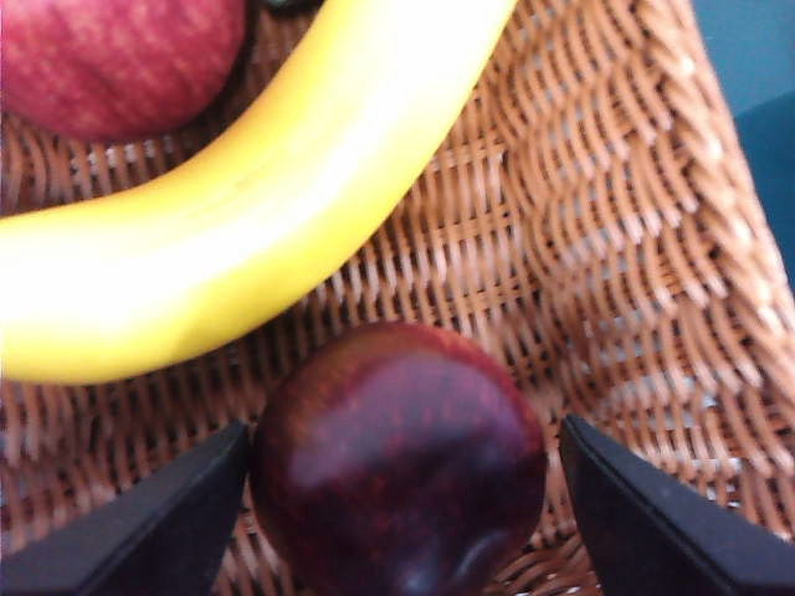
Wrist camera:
Operator: After a horizontal flip of this frame, like a selfie preview, where would the brighter red fruit @ (112, 56) appear: right or left?
Robot: Right
Operator: Poking the yellow banana so it drifts away from the plum: right or left side, as the camera sees it?
Robot: Right
Operator: If a level laser beam moves downward across the image from its top, which of the yellow banana or the brighter red fruit @ (112, 56) does it cross first?
Robot: The brighter red fruit
Operator: If things can only be pushed leftward in the camera's view, which of the yellow banana or the brighter red fruit @ (112, 56) should be pushed to widen the gap between them?
Robot: The brighter red fruit
Operator: Sorting the brighter red fruit @ (112, 56) and the plum by pixel row counted from the top, largest first, which ends up first in the list: the brighter red fruit @ (112, 56) or the plum?
Robot: The plum
